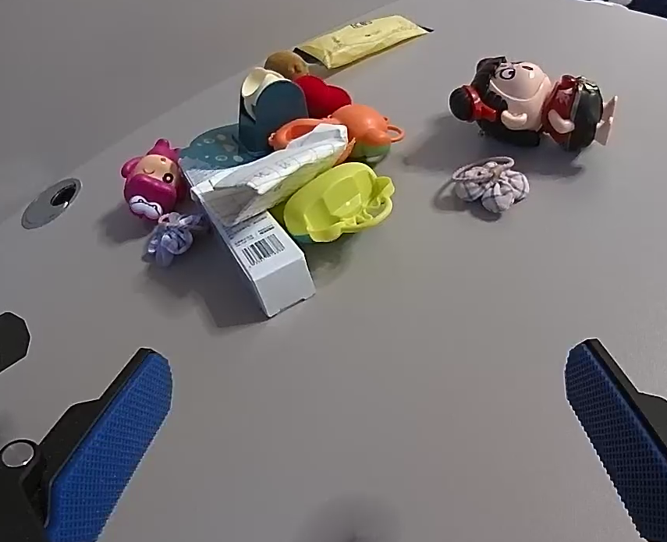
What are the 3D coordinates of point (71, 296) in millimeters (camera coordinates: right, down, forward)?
(-169, 21, 277)

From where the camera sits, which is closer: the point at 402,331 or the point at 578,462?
the point at 578,462

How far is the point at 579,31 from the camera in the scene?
0.40 meters

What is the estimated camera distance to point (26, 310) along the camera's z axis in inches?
10.90

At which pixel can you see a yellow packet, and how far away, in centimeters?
(362, 37), 41.2 centimeters

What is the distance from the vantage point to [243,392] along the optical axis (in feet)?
0.68

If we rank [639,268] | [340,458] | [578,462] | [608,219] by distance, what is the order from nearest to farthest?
[578,462] < [340,458] < [639,268] < [608,219]

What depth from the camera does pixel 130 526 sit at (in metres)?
0.17

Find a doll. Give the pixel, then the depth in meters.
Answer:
[531, 103], 0.249 meters

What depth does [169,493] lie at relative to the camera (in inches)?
6.98

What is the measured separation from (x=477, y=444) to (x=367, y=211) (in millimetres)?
125

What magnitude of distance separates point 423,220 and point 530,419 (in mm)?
126

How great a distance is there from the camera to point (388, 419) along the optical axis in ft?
0.60

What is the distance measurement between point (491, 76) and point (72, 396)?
0.30 m

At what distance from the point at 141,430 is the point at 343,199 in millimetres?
165

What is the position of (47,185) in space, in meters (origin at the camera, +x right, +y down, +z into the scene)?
(-0.274, -0.073, 0.395)

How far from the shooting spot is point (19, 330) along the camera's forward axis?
15.9cm

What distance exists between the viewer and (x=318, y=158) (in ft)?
0.79

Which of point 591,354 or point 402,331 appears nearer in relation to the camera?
point 591,354
